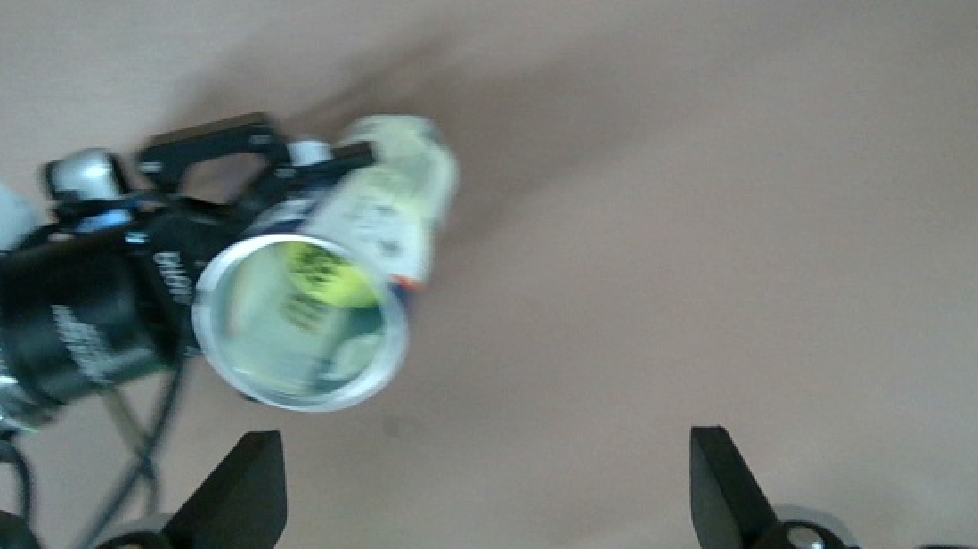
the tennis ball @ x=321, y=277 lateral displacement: 8.4cm left
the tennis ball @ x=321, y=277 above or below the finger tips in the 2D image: above
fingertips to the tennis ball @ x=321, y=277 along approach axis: 15.3cm
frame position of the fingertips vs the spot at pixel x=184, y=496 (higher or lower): higher
